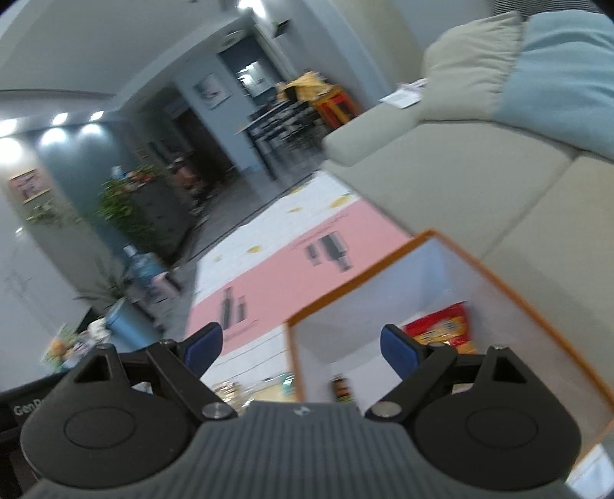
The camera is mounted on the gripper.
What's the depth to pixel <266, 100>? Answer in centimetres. 459.5 centimetres.
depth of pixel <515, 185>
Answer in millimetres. 417 millimetres.
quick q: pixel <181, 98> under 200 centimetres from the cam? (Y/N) N.
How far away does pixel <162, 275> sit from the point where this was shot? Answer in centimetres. 215.2 centimetres.
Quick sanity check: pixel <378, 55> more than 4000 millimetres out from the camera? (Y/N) N.
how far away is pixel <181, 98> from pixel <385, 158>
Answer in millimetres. 5491 millimetres.
